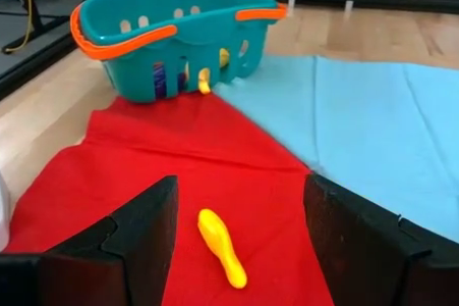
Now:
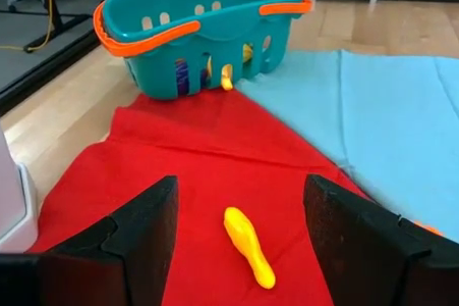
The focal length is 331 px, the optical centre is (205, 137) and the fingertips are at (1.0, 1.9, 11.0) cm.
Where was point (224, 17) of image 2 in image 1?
[201, 22]
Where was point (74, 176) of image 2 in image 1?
[48, 180]
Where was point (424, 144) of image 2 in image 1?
[392, 147]
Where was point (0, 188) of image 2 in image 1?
out of view
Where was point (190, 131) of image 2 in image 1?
[167, 134]
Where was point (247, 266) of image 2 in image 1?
[219, 267]
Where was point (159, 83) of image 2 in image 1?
[136, 86]
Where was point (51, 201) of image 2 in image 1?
[23, 204]
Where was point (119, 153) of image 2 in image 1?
[95, 156]
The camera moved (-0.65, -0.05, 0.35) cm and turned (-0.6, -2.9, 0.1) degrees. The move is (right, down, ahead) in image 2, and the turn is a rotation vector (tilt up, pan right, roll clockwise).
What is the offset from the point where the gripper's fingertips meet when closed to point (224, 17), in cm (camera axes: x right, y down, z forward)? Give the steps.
Same point in image 1: (201, 22)
Lens distortion: small
Without the rotation = (201, 22) rotated by (0.6, 2.9, -0.1) degrees = (218, 18)
Shift in x = 218 - 224 = -6 px, too small to triangulate
Depth: about 32.0 cm
Right of the camera = (x - centre x) * depth / focal length = (224 - 205) * 32.0 / 331 = 1.8 cm
Down from the camera = (y - centre y) * depth / focal length = (17 - 137) * 32.0 / 331 = -11.6 cm
Offset = (right, down, depth) - fingertips = (1.8, -11.6, 32.0) - (1.0, 1.9, 11.0) = (0.8, -13.5, 21.0) cm
Is that point where the fingertips would close? no
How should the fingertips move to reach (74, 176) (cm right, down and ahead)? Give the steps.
Same point in image 1: (48, 180)
Lens distortion: small
Without the rotation = (48, 180) rotated by (0.6, 2.9, -0.1) degrees = (68, 176)
Shift in x = 68 - 74 = -6 px, too small to triangulate
Depth: about 27.4 cm
Right of the camera = (x - centre x) * depth / focal length = (74 - 205) * 27.4 / 331 = -10.8 cm
Down from the camera = (y - centre y) * depth / focal length = (176 - 137) * 27.4 / 331 = 3.2 cm
Offset = (right, down, depth) - fingertips = (-10.8, 3.2, 27.4) - (1.0, 1.9, 11.0) = (-11.8, 1.3, 16.4) cm
Is that point where the fingertips would close? no
